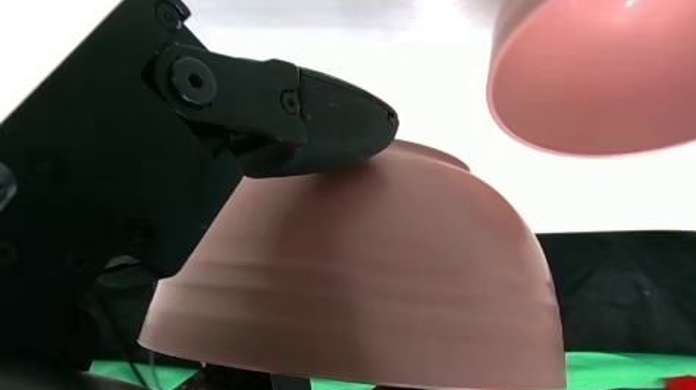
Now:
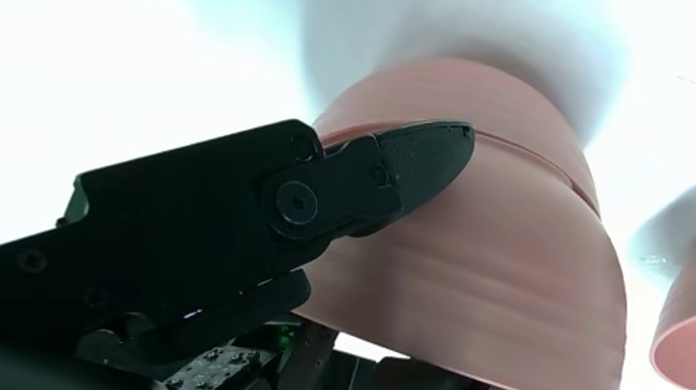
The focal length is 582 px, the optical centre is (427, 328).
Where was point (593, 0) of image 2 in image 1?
out of view
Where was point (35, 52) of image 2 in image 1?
[215, 33]
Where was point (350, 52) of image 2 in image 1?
out of view
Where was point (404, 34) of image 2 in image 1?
out of view
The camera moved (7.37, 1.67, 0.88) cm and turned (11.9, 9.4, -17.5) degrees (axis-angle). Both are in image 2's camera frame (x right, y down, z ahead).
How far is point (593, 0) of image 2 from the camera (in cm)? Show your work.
In image 1: out of view, so can't triangulate
Estimated depth ~ 18.5 cm
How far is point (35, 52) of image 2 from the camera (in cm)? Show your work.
In image 1: (215, 33)
Lens distortion: small
With the camera's turn undone = (215, 33) rotated by (-11.9, -9.4, 17.5) degrees = (207, 97)
Parallax in x = 207 - 35 = 172 px
Pixels from centre = 207 - 427 = -220 px
Depth = (focal length * move right - pixels from centre * move ahead) / parallax = (582 * 7.37 - (-220) * 0.88) / 172 = (4289.34 - (-193.6)) / 172 = 4482.94 / 172 = 26.1 cm
